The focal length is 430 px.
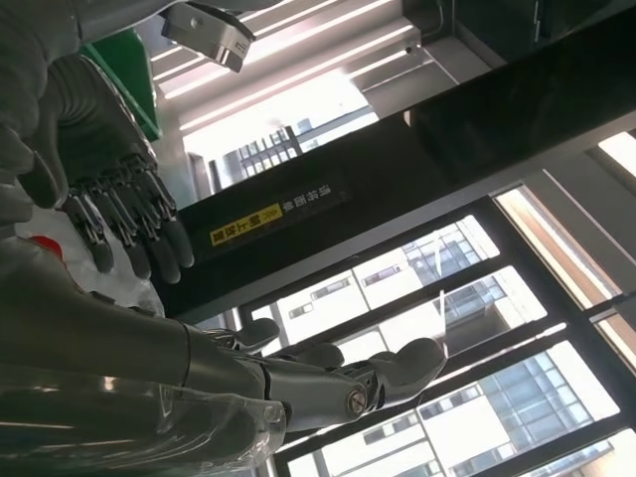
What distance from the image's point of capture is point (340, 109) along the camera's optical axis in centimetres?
396.5

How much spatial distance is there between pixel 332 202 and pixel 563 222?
2657 millimetres

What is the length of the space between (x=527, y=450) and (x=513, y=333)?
2.146 feet

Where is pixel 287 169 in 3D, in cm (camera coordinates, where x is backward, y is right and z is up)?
(-56.3, -3.9, 9.0)

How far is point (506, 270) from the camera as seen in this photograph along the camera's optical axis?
9.293ft

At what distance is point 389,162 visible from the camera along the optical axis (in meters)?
0.531

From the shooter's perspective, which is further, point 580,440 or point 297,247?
point 580,440

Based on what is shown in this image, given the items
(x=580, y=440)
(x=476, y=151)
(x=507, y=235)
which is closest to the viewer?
(x=476, y=151)

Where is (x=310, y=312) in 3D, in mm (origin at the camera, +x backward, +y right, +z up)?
(-3271, -55, -566)

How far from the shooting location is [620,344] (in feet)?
7.567

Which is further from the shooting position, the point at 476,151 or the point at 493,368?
the point at 493,368

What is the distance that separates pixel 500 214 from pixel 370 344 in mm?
1298

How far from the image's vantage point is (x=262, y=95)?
12.474ft

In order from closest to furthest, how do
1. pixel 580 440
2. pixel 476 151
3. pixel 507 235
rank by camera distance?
pixel 476 151 < pixel 580 440 < pixel 507 235

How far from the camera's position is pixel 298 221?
52.6 centimetres

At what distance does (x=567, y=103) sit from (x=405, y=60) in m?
3.437

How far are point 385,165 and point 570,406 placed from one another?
96.40 inches

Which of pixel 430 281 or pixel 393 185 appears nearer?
pixel 393 185

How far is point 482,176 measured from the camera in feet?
1.628

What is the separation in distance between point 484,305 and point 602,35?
2.473 m

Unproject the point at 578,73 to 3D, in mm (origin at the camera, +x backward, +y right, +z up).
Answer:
(-520, 322, 204)

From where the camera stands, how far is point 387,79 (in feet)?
12.254

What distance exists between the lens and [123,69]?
73.3cm
